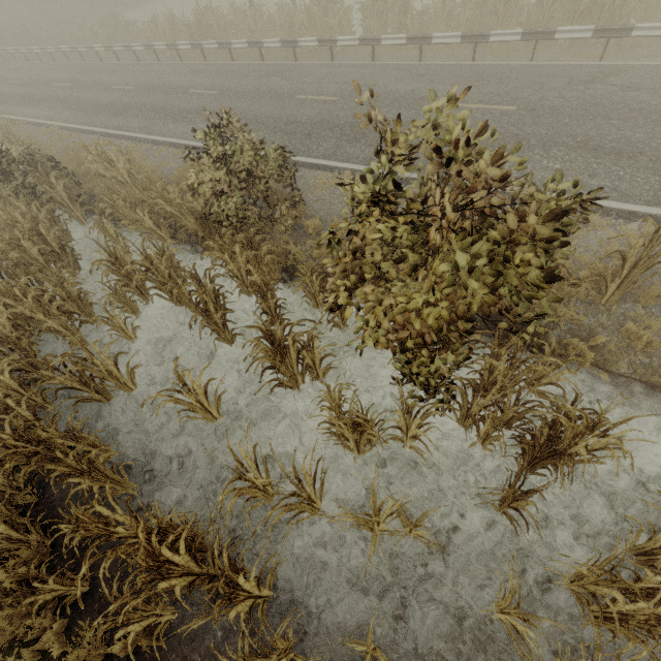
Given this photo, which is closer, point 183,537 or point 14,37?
point 183,537

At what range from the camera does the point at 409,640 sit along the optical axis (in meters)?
3.85

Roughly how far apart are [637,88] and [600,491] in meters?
10.8

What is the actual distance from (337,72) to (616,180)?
11.1 metres

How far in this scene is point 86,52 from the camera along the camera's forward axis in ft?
78.3

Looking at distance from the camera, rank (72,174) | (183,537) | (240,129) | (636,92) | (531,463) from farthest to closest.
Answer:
(72,174) > (636,92) > (240,129) > (531,463) > (183,537)

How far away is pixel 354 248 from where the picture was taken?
387cm

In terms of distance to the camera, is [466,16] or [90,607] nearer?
[90,607]

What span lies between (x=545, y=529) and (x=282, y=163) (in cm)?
785

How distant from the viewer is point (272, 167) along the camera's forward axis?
7047mm

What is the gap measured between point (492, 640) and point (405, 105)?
496 inches

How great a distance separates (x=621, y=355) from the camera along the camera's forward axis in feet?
17.0

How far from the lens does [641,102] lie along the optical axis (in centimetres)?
846

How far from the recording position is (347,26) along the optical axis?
50.7 ft

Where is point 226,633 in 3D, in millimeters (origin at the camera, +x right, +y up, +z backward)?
(-1289, -3765, -4105)

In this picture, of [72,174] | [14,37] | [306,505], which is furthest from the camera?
[14,37]

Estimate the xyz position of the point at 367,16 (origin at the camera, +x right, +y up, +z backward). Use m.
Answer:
(1.79, 15.39, -16.17)

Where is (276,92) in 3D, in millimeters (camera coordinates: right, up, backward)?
(-2124, 9325, -12945)

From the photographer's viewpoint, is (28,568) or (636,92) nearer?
(28,568)

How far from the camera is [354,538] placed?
4.55 metres

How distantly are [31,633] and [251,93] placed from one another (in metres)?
16.2

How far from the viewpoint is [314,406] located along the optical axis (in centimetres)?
580

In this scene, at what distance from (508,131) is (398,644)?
427 inches
